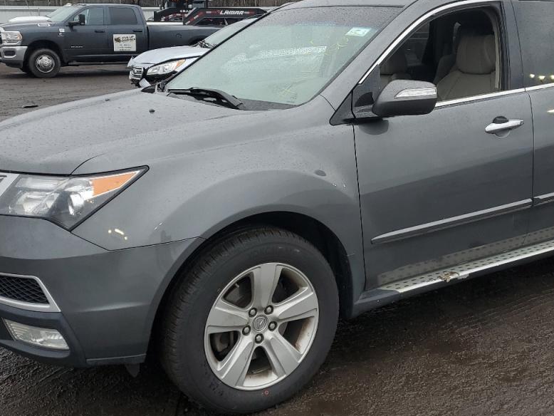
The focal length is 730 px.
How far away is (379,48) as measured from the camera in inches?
138

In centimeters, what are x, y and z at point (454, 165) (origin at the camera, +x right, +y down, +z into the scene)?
(88, -21, 354)

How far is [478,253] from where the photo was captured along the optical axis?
3785mm

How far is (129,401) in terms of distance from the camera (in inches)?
133

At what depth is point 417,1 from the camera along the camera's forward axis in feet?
12.1

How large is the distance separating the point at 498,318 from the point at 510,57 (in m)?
1.49

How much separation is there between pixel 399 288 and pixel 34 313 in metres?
1.64

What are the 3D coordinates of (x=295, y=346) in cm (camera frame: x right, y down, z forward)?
(8, 62, 328)

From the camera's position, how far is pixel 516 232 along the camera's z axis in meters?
3.90

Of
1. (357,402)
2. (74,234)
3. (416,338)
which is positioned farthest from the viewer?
(416,338)

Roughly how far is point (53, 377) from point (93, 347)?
36.0 inches

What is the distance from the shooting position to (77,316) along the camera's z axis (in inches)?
111

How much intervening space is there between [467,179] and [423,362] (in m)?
0.95

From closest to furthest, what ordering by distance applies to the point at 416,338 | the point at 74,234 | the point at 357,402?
the point at 74,234
the point at 357,402
the point at 416,338

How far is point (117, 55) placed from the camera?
19.4 m

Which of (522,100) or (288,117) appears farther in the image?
(522,100)

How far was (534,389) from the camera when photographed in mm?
3340

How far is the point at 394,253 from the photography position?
3474 mm

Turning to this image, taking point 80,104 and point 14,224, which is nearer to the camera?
point 14,224

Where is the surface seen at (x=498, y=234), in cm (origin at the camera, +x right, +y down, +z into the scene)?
(119, 14, 383)

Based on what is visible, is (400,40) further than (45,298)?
Yes

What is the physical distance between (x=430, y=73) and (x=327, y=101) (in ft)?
3.93

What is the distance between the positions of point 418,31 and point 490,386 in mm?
1818
